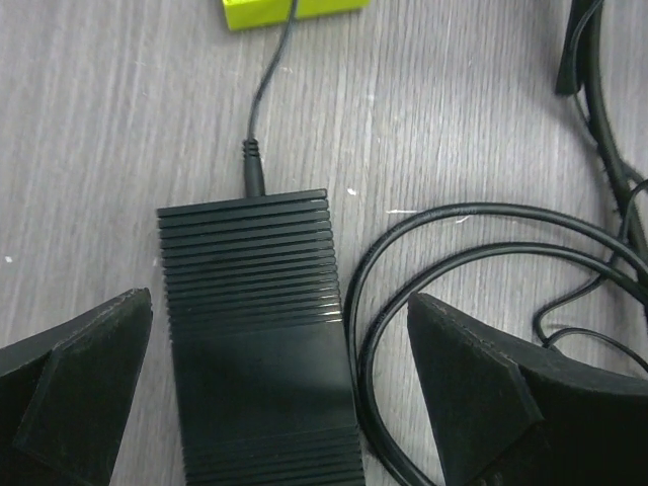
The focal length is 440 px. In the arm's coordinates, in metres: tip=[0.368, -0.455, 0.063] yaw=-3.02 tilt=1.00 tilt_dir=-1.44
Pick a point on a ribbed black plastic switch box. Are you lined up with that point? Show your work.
Ribbed black plastic switch box: pixel (259, 358)
Spot straight below the gripper: (279, 298)
Gap right in the picture ≈ -0.007 m
Gap up in the picture ≈ -0.022 m
Picture right, in the arm's axes = (cos(yaw), sin(yaw)) = (cos(-3.02), sin(-3.02)) = (-0.993, -0.121)
Picture up, in the arm's axes = (-sin(yaw), cos(yaw)) = (0.121, -0.993)
Move = gap right · picture right + gap up · picture up = -0.007 · (-0.993, -0.121) + (-0.022) · (0.121, -0.993) = (0.004, 0.023) m
Target = tip + move = (0.368, -0.455) + (0.004, 0.023) = (0.372, -0.432) m
Length of the move = √(0.004² + 0.023²) = 0.023 m
Lined up (within 0.02 m)? 0.023 ≥ 0.02, so no
